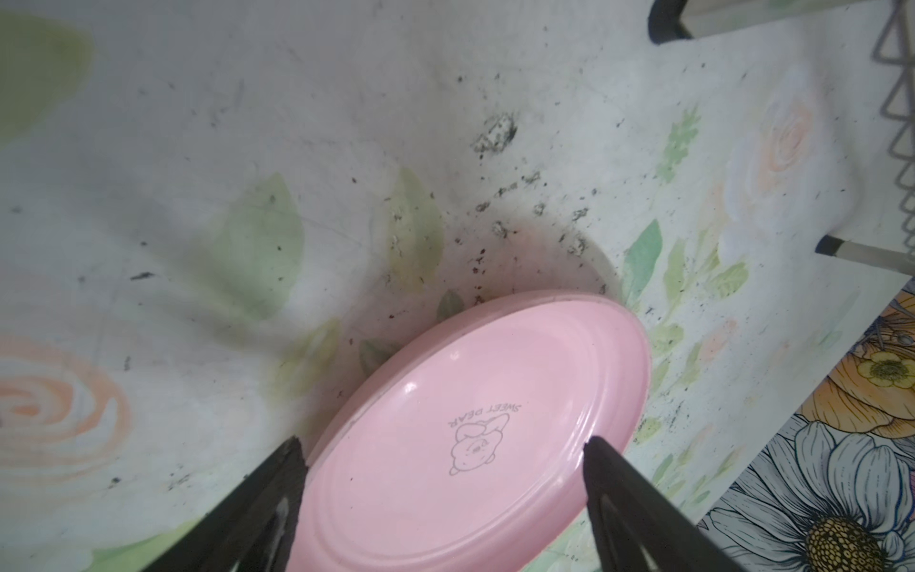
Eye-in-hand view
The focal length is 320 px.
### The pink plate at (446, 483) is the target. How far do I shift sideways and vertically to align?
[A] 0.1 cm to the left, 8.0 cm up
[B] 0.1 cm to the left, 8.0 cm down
B

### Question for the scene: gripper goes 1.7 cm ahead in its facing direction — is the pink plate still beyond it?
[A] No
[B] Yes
B

